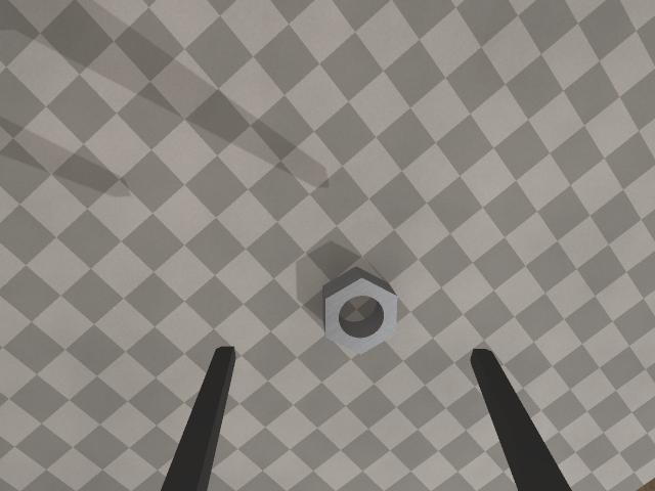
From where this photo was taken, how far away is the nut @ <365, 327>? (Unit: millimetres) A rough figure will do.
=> 154 mm
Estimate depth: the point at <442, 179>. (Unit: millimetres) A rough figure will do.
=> 150 mm
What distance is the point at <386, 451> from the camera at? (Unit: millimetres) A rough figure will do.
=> 178 mm
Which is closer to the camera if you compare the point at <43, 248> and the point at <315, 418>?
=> The point at <43, 248>
